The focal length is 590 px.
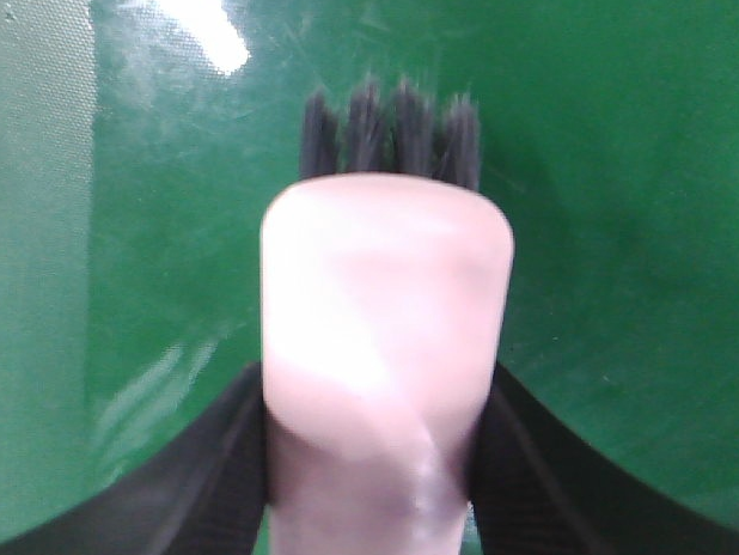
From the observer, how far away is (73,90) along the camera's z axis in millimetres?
185

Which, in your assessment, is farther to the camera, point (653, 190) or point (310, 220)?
point (653, 190)

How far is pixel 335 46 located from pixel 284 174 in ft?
0.141

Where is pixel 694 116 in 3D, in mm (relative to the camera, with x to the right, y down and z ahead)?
(101, -50, 184)

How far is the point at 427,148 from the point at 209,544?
0.310 ft

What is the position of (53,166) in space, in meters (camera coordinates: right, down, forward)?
(-0.103, -0.036, 0.193)

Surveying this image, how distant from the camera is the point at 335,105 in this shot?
0.184 m

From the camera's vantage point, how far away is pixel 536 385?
0.722 ft

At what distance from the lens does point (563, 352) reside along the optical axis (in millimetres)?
215

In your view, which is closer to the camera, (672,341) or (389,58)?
(389,58)

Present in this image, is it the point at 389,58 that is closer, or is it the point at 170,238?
the point at 389,58

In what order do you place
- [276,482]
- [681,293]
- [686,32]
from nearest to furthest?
[276,482]
[686,32]
[681,293]

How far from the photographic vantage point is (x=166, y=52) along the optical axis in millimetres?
180

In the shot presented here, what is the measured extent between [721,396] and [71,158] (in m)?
0.242

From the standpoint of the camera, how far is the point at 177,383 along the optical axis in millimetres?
222

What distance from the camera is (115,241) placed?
7.95 inches

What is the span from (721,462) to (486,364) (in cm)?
17.7

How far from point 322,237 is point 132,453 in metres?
0.178

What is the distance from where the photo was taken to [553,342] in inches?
8.41

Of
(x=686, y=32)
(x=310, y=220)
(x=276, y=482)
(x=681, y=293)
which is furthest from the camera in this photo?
(x=681, y=293)

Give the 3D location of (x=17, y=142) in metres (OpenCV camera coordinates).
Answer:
(-0.113, -0.043, 0.191)

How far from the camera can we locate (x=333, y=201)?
100 millimetres

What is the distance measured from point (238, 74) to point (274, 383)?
0.112 meters
